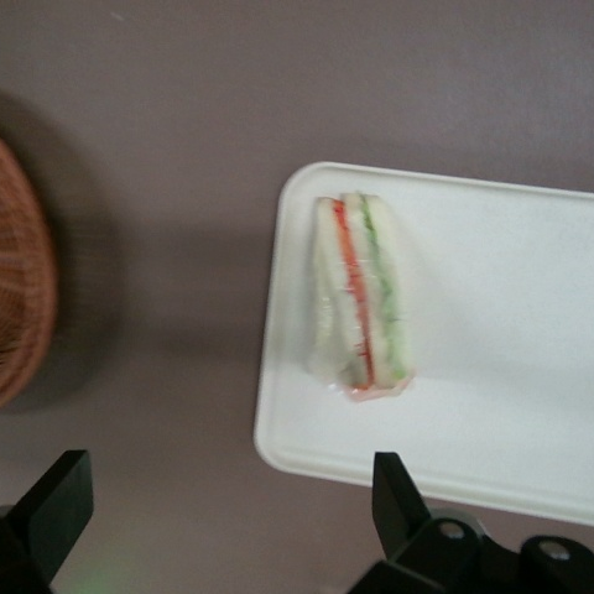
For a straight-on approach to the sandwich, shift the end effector 82 millimetres to the right and 21 millimetres up.
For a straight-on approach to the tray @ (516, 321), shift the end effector 203 millimetres to the right and 4 millimetres up.
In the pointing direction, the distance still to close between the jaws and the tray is 209 millimetres.
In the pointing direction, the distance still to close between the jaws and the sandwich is 219 millimetres.
